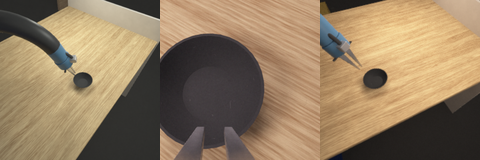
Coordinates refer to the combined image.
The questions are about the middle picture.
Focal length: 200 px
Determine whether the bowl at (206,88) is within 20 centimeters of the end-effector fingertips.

yes

